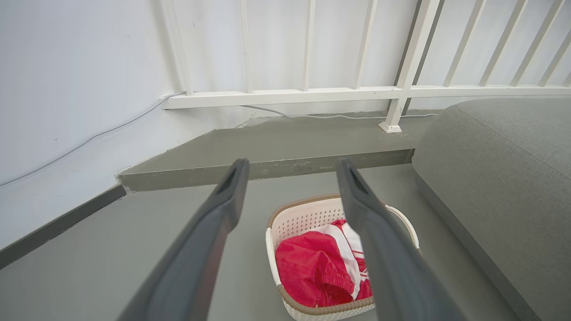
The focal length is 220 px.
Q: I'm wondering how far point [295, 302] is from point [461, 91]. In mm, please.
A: roughly 1011 millimetres
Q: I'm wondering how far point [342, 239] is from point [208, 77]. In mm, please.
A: roughly 692 millimetres
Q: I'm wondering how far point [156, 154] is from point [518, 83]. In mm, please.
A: roughly 1536 millimetres
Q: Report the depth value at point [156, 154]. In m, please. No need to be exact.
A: roughly 0.74 metres
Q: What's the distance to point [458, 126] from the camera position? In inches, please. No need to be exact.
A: roughly 20 inches
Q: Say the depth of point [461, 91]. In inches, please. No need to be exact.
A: roughly 34 inches
